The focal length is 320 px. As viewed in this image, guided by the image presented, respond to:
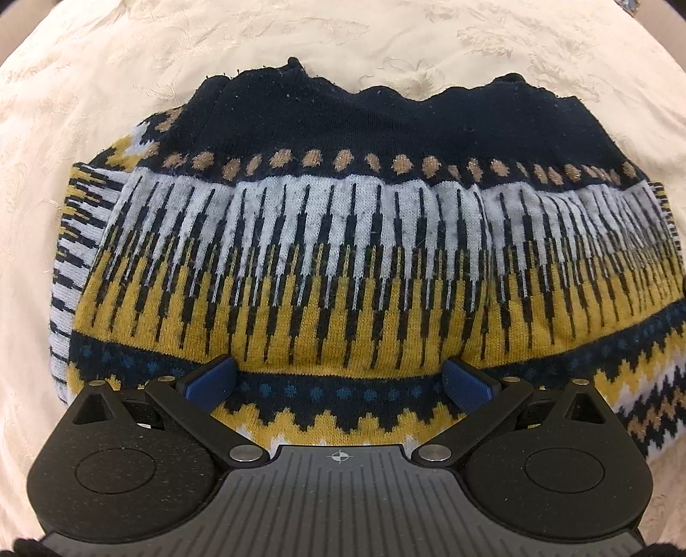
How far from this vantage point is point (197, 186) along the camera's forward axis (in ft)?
0.464

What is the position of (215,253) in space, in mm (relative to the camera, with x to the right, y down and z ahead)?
(-57, -15, 134)

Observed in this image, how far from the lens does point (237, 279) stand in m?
0.131

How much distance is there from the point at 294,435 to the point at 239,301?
60 millimetres

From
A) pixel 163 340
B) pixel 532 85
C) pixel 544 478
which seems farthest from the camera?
pixel 532 85

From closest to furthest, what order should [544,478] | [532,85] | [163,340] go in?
[544,478], [163,340], [532,85]

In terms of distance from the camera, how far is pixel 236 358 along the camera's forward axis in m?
0.127

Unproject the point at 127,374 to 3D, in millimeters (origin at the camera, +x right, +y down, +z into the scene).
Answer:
(-100, 41, 120)

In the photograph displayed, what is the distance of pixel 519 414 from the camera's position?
0.252ft

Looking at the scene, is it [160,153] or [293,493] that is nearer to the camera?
[293,493]

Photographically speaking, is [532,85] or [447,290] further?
[532,85]

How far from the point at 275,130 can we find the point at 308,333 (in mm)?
102

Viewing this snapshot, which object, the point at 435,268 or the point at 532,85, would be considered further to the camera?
the point at 532,85

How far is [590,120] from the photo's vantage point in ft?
0.501

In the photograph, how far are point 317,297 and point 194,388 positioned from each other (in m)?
0.060

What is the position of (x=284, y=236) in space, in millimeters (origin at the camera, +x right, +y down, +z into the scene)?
(-25, -21, 133)

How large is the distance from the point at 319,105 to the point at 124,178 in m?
0.119

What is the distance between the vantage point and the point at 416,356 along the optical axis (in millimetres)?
126

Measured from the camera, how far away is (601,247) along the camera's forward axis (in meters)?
0.125

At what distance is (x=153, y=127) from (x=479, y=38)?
252 millimetres

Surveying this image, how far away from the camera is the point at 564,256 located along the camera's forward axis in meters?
0.125

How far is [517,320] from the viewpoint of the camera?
4.81 inches

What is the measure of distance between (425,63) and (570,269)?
0.521 ft
